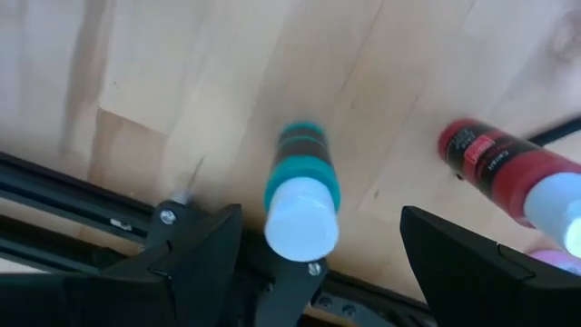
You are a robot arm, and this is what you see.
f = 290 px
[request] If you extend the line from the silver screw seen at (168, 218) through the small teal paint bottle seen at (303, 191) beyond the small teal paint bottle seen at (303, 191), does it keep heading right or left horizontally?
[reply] right
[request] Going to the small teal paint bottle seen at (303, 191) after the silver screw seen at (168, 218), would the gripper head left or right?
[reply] right
